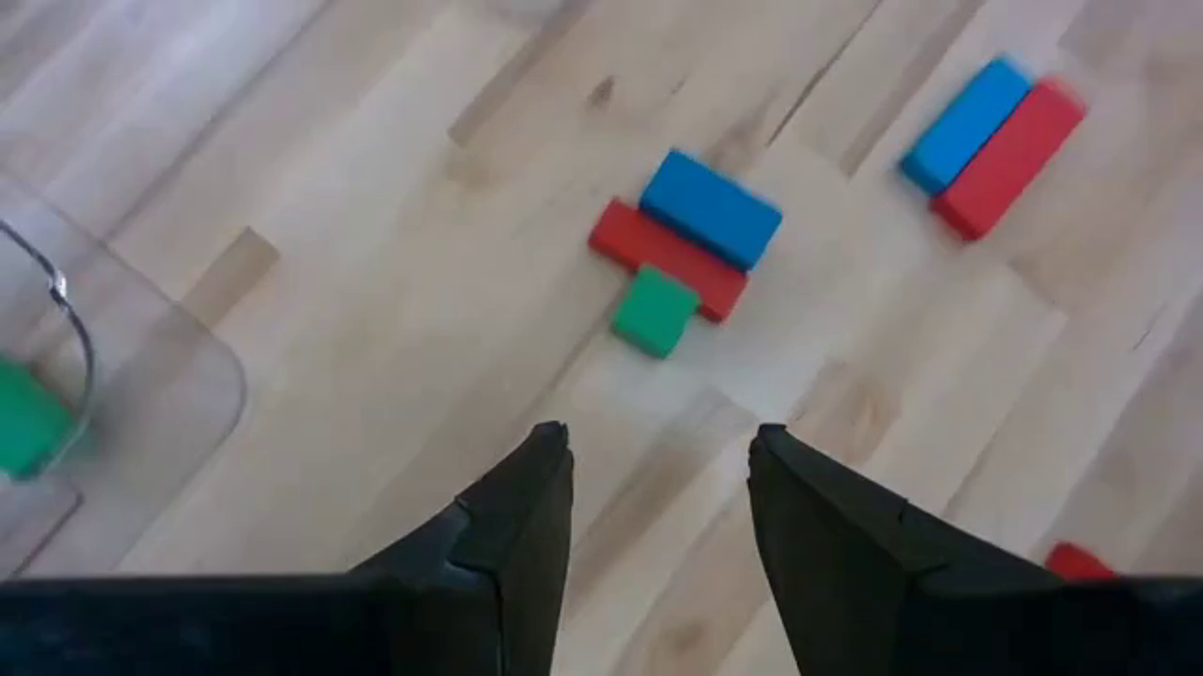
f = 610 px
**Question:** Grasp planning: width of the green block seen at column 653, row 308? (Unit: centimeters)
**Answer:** 3.0 cm.

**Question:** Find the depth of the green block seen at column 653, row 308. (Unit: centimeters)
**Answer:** 26.6 cm.

